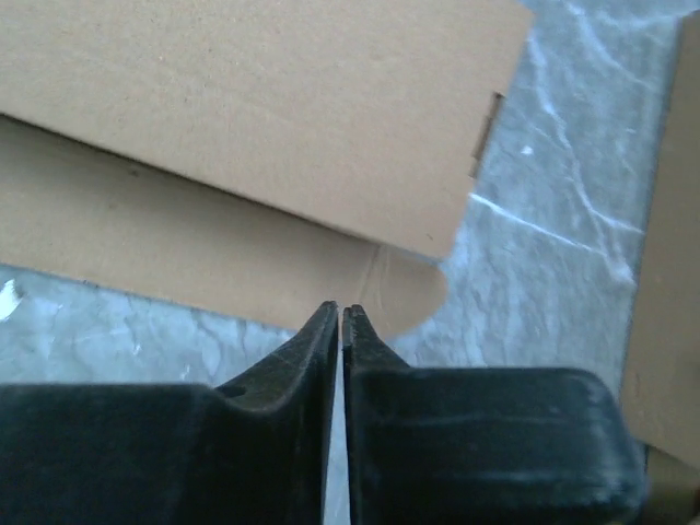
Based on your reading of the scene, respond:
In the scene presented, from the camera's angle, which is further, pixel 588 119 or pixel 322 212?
pixel 588 119

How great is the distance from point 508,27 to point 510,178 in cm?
9.0

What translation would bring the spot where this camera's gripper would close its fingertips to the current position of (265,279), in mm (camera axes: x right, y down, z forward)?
(-37, -8, 36)

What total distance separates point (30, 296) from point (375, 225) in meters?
0.128

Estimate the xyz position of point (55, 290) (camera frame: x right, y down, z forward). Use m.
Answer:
(-0.112, 0.011, 0.157)

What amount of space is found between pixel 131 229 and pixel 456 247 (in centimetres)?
14.7

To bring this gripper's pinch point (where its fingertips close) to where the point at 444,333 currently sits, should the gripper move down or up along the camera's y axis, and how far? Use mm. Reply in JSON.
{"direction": "down", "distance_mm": 22}

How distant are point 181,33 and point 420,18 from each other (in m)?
0.071

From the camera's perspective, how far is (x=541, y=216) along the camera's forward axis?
0.233 metres

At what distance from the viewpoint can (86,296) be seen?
0.530ft

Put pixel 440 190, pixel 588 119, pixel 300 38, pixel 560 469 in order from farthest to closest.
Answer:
pixel 588 119 → pixel 440 190 → pixel 300 38 → pixel 560 469

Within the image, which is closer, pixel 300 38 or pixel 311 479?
pixel 311 479

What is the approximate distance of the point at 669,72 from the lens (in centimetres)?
24.7

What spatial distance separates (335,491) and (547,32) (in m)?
0.256

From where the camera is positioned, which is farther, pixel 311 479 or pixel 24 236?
pixel 24 236

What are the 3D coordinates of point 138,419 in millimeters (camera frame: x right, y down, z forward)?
(-16, 12, 32)

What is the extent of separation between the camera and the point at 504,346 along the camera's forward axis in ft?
0.794

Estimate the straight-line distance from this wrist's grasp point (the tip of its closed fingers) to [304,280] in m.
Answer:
0.047

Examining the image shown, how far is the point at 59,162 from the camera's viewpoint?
0.150m

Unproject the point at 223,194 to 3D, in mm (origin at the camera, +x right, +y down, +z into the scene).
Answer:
(-54, -26, 172)

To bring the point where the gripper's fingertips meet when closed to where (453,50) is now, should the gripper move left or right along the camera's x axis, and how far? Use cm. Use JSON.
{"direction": "right", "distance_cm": 3.4}

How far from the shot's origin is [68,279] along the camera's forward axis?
15.8cm

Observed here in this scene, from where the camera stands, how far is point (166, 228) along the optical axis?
0.167 meters

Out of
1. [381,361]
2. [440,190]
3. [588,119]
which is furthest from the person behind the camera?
[588,119]

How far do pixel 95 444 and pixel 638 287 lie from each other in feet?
1.017

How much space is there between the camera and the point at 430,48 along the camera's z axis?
0.445 feet

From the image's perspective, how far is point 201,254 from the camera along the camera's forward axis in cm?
17.4
